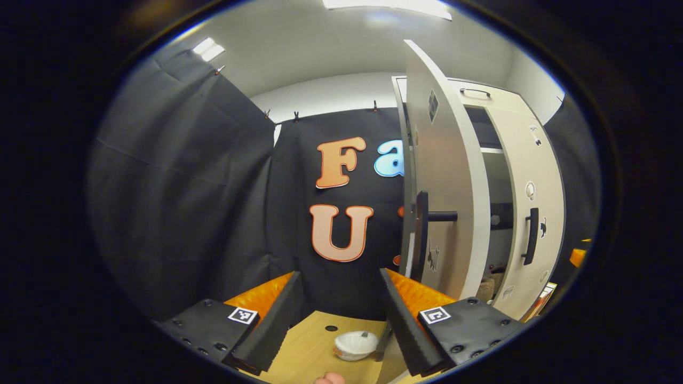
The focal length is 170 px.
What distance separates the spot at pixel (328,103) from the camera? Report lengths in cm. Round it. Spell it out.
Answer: One hundred twenty-eight centimetres.
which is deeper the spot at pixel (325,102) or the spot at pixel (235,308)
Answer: The spot at pixel (325,102).
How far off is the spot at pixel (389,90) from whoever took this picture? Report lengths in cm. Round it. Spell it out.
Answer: One hundred thirty-two centimetres.
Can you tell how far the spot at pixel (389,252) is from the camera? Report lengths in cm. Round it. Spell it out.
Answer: Seventy-seven centimetres.
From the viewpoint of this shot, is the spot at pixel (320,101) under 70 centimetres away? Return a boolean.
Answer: False
